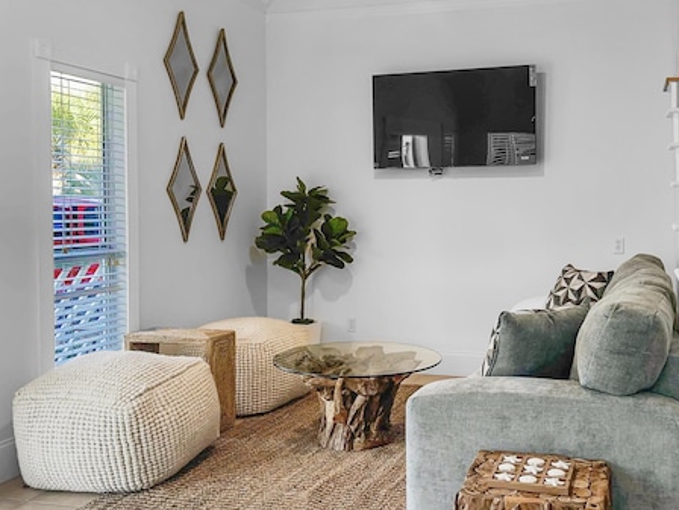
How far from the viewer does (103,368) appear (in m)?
4.01

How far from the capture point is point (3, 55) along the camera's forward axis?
4.11m

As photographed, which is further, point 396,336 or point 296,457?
point 396,336

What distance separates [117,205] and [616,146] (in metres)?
3.20

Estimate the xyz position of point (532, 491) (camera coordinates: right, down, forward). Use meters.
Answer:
(0.50, 0.61, 2.45)

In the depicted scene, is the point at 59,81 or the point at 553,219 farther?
the point at 553,219

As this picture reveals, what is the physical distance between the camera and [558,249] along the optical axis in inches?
248

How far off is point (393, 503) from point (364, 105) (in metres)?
3.59

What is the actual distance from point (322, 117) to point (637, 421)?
4433 mm

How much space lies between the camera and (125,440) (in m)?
3.75

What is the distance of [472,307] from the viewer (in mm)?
6468

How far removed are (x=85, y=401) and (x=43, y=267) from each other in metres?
0.82

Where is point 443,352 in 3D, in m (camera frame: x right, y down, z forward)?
(0.72, 0.68, 6.56)

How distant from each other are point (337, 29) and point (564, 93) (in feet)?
5.41

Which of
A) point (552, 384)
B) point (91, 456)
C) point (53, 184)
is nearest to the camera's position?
point (552, 384)

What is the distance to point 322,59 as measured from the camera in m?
6.78

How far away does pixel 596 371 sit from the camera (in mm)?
2786

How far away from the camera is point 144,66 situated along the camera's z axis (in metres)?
5.29

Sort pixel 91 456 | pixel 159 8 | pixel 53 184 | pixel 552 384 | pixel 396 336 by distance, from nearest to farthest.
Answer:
1. pixel 552 384
2. pixel 91 456
3. pixel 53 184
4. pixel 159 8
5. pixel 396 336

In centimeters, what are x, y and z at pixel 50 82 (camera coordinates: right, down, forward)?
(-136, -81, 442)

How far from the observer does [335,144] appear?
22.2ft

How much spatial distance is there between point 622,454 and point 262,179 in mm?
4502

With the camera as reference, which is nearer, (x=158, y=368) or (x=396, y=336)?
(x=158, y=368)
